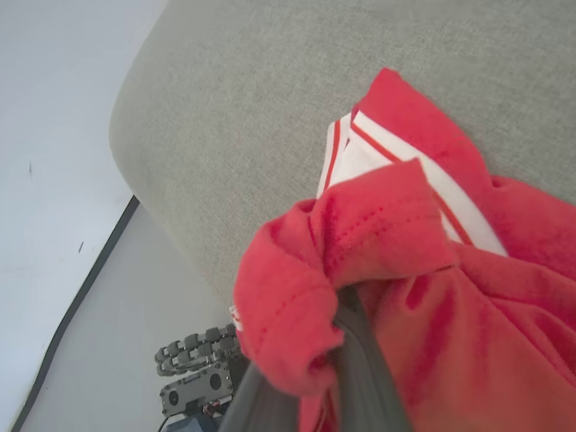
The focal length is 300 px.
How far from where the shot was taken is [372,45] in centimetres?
19.0

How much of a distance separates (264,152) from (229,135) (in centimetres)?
4.6

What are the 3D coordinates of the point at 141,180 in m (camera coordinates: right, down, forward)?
(-0.164, -0.039, 0.347)

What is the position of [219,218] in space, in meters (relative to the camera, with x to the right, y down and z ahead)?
(-0.056, 0.002, 0.254)

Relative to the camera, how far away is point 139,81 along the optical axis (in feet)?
1.240

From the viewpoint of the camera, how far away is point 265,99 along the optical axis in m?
0.238

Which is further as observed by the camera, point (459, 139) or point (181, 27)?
point (181, 27)

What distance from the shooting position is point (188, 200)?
0.938ft

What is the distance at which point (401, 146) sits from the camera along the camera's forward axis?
14.2 centimetres

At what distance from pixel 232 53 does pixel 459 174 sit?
236 millimetres

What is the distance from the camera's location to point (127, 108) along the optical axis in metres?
0.389

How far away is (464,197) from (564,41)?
10.1 cm

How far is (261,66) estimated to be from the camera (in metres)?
0.249

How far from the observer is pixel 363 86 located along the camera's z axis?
18.7 centimetres

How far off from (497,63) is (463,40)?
2.5cm

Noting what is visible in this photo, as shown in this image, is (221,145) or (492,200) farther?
(221,145)
